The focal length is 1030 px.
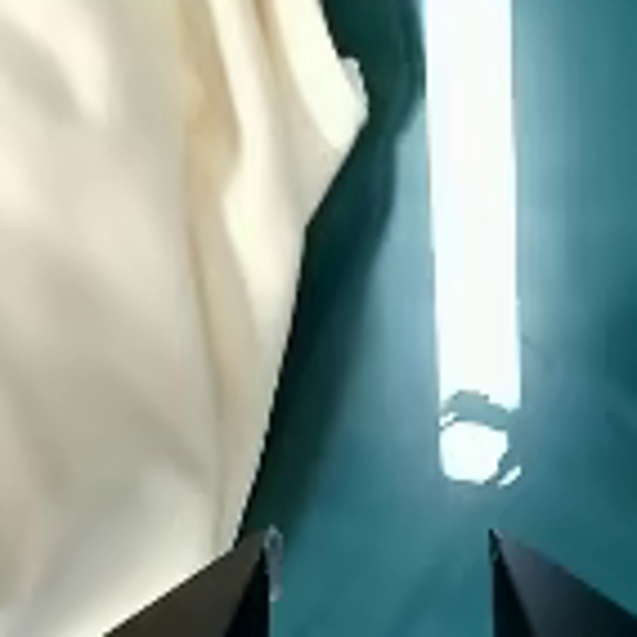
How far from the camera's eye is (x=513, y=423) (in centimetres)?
22.8

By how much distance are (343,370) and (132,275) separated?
6.4 cm

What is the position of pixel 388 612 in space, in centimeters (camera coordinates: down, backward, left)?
(7.5, -25.7, -1.8)

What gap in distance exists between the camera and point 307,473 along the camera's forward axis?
0.258m

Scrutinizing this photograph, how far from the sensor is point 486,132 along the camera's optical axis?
21.6 centimetres

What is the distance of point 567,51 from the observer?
20.4 centimetres

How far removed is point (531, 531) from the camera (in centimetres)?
23.2

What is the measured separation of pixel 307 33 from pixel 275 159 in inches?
0.93

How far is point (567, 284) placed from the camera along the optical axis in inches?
8.46

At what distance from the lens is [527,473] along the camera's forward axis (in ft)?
0.753

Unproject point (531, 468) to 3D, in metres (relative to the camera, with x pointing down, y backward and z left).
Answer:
(0.034, -0.228, -0.048)

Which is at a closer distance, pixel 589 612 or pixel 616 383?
pixel 589 612

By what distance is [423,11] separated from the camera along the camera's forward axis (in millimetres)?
216

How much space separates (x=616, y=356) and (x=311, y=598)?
0.351ft

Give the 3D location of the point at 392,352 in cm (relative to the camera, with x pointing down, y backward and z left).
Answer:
(0.8, -23.8, -1.7)

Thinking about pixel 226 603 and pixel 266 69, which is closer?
pixel 226 603

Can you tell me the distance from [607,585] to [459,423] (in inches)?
1.93

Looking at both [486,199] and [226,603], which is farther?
[486,199]

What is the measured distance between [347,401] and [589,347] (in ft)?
0.198

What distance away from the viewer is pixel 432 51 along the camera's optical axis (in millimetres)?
217

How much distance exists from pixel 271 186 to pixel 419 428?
72mm
